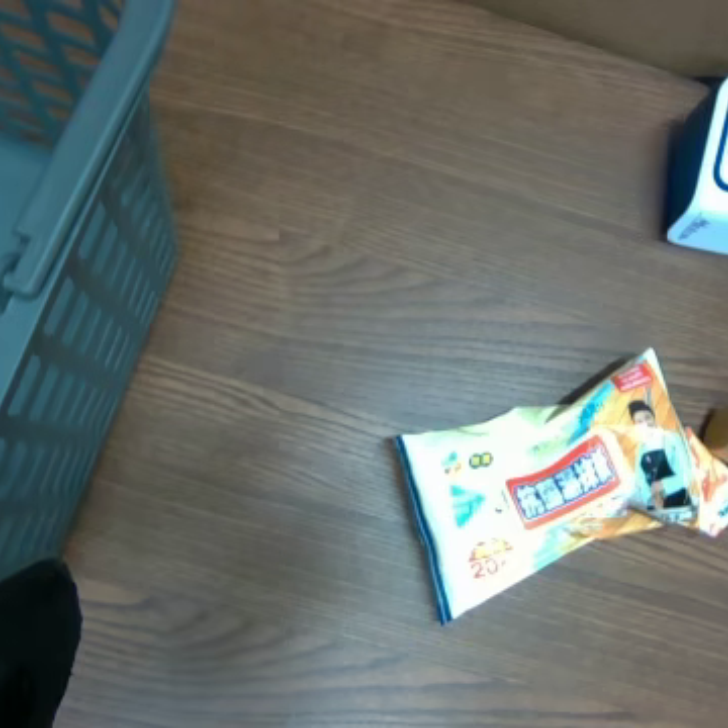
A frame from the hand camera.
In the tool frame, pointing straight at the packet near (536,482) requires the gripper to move down.
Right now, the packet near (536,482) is 0.390 metres from the gripper tips.
